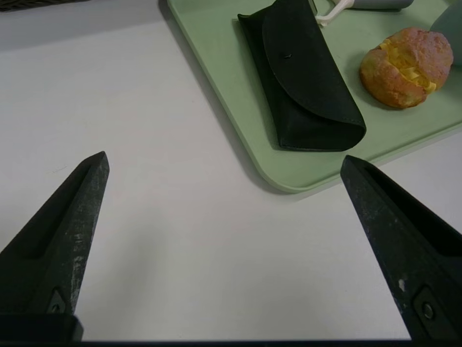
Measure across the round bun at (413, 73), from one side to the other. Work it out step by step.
Physical size ~ 6.7 cm
Edges: (387, 38), (428, 94)
Apparent size = sqrt((428 - 387)**2 + (94 - 38)**2) = 69 px
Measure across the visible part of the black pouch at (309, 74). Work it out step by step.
Physical size ~ 6.7 cm
Edges: (265, 94), (335, 63)
Apparent size = sqrt((335 - 265)**2 + (94 - 63)**2) = 77 px
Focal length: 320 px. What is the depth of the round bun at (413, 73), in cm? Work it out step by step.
Depth = focal length * physical size / apparent size = 320 * 6.7 / 69 = 31.1 cm
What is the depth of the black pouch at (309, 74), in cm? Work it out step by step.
Depth = focal length * physical size / apparent size = 320 * 6.7 / 77 = 27.8 cm
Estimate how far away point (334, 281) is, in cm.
24.0
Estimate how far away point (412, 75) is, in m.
0.287
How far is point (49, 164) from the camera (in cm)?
24.3
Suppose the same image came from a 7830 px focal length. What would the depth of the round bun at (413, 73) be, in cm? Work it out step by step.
Depth = focal length * physical size / apparent size = 7830 * 6.7 / 69 = 760.3 cm
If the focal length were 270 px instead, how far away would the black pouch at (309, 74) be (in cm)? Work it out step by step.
Depth = focal length * physical size / apparent size = 270 * 6.7 / 77 = 23.5 cm
